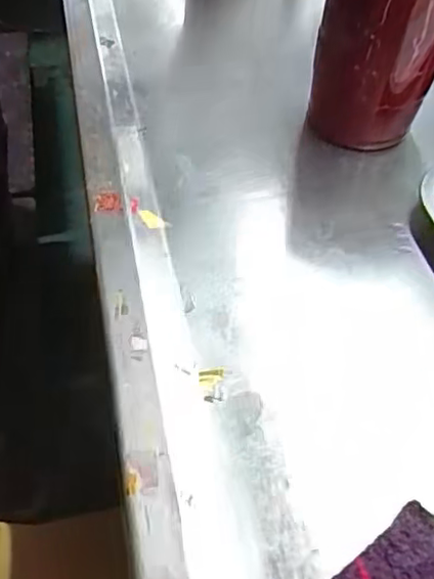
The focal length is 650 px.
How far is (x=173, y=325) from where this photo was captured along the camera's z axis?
0.365 m

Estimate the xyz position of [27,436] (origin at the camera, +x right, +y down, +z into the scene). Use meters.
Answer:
(-0.215, 0.165, 0.745)

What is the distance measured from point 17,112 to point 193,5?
0.848 m

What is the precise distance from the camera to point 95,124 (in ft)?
1.600

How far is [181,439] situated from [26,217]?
1.039 meters

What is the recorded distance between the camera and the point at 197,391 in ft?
1.125

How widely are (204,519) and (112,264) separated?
15.8cm

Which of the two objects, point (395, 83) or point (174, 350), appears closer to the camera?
point (174, 350)

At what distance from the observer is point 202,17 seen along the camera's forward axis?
68.6 centimetres

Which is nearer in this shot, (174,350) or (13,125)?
(174,350)

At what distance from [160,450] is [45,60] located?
1726 millimetres

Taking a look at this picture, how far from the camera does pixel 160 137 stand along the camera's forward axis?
2.334ft

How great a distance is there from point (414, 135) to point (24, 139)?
3.535 feet

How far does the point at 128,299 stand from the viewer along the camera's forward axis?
37.3 cm

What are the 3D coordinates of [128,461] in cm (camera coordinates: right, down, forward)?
(-4.2, 8.0, 31.3)

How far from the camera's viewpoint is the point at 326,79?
45.4cm

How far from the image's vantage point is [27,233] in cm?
128.4

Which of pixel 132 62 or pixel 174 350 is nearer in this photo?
pixel 174 350

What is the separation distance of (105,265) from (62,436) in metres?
0.420

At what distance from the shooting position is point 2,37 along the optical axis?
5.079 feet

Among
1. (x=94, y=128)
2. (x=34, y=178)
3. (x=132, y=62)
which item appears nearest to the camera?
(x=94, y=128)

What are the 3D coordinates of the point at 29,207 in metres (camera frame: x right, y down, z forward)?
(-0.369, -0.161, 1.256)

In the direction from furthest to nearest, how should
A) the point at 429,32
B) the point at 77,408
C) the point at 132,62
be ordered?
the point at 77,408 → the point at 132,62 → the point at 429,32
